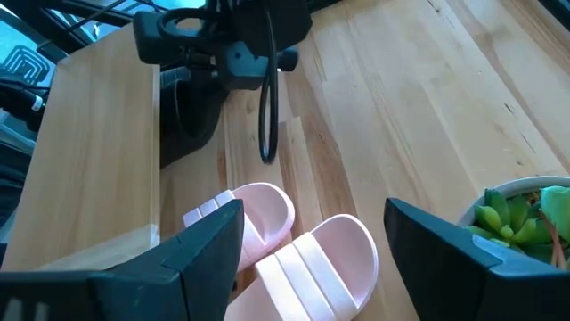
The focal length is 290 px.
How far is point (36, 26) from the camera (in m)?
0.472
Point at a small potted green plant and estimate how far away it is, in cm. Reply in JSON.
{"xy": [519, 214], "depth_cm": 18.8}
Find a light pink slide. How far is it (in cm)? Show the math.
Pixel: (313, 285)
Endpoints: (256, 267), (378, 267)
Size in the image = 378 - 256 = 122 px
Actual size ≈ 13.1 cm
Distance = focal length * actual size / size in the image = 290 * 13.1 / 122 = 31.1 cm
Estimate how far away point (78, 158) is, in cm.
36.4
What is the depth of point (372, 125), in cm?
40.5
